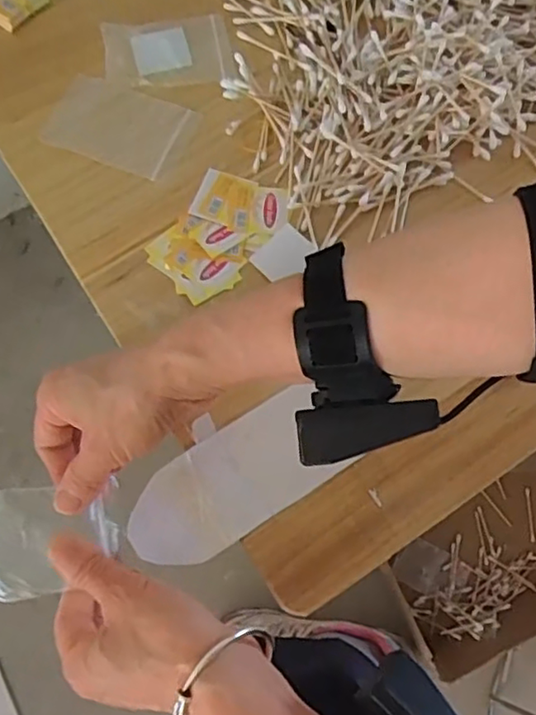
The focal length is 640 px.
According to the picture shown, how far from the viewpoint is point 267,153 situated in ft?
1.577

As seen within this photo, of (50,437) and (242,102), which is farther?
(242,102)

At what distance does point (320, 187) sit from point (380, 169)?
0.045 meters

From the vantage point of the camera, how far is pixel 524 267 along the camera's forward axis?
0.262 meters

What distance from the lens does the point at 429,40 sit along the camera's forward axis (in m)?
0.473

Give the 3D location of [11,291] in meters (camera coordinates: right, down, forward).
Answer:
(-0.416, -0.106, 1.054)

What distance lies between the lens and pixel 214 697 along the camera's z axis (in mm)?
288

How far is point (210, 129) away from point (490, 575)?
0.666m

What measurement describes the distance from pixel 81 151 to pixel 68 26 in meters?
0.121

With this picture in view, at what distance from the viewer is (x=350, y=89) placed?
0.477m

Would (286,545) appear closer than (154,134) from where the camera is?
Yes

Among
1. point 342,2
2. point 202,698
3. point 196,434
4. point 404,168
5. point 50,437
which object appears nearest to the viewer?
point 202,698

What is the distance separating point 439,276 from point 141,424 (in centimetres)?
17.0

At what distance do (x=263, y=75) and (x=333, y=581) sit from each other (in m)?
0.377

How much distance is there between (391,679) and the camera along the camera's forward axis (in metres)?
0.283

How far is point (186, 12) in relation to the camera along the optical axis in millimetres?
530

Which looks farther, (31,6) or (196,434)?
(31,6)

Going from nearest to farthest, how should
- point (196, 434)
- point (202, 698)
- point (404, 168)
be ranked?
1. point (202, 698)
2. point (196, 434)
3. point (404, 168)

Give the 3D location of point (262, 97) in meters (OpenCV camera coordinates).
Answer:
(-0.004, -0.195, 0.486)

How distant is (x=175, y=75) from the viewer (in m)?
0.510

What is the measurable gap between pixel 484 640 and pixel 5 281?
879 millimetres

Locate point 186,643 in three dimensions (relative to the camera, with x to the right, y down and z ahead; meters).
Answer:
(-0.039, 0.137, 0.305)

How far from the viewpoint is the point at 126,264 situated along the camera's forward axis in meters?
0.456
